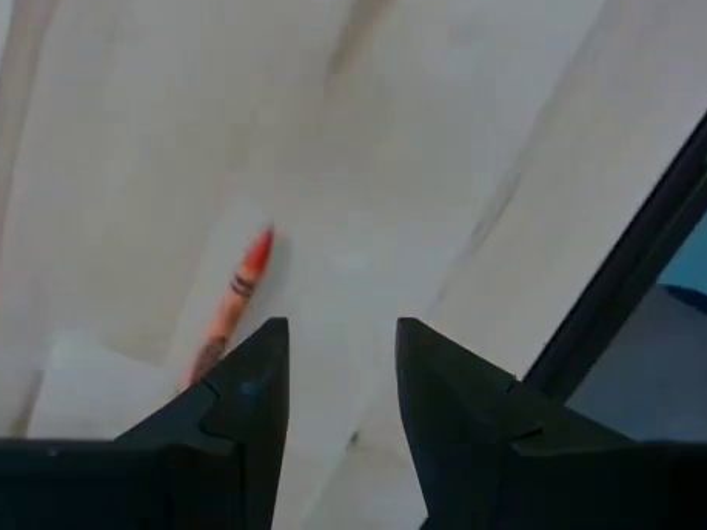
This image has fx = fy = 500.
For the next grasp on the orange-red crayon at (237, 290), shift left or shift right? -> left
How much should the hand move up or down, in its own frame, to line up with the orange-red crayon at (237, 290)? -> down: 2.3 cm
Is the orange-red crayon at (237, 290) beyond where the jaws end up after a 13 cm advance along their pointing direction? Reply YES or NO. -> NO
